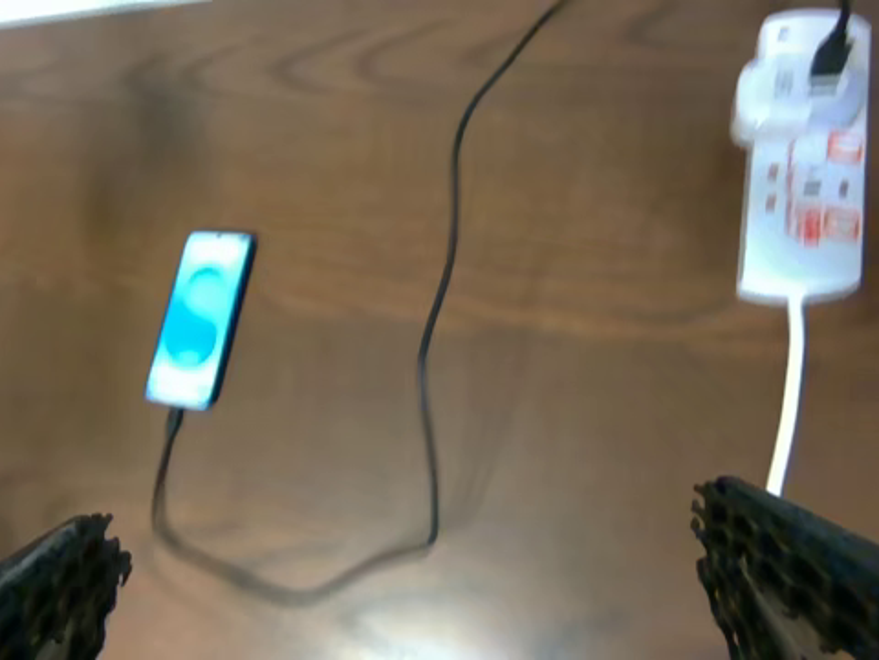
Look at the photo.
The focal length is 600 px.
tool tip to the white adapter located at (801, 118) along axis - 12.4 inches
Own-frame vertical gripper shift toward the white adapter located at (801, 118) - Up
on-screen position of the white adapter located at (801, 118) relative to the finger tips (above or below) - Above
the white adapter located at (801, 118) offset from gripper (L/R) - Right by 10.1 inches
